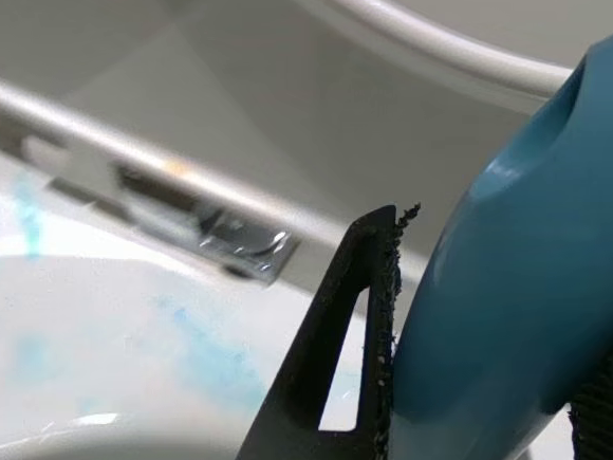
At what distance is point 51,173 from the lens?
0.27m

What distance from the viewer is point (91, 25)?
19.7 centimetres

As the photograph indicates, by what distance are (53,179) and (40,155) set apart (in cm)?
1.6

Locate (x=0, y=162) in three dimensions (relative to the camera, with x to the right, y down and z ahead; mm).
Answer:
(-114, -25, 280)

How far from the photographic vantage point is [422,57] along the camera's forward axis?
140mm

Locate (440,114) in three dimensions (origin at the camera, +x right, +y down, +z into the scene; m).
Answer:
(0.030, -0.025, 0.149)

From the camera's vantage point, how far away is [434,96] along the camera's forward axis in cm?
14.6

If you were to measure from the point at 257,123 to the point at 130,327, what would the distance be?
0.09 m

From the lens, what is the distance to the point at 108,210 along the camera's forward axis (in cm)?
26.4

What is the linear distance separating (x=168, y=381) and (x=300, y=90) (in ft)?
0.35

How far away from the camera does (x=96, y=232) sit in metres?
0.26

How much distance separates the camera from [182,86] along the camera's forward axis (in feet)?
0.64

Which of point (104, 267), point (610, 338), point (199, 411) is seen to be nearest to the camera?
point (610, 338)

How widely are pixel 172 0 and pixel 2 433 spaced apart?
0.14 meters

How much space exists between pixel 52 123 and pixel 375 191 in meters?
0.12

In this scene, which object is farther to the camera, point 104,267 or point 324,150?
point 104,267

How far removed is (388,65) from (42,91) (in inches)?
5.17

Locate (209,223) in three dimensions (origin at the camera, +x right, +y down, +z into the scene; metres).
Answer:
(-0.031, -0.002, 0.236)

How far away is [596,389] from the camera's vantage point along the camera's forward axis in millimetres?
89

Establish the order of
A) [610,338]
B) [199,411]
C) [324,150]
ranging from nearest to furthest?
[610,338], [324,150], [199,411]

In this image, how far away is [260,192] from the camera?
0.685ft
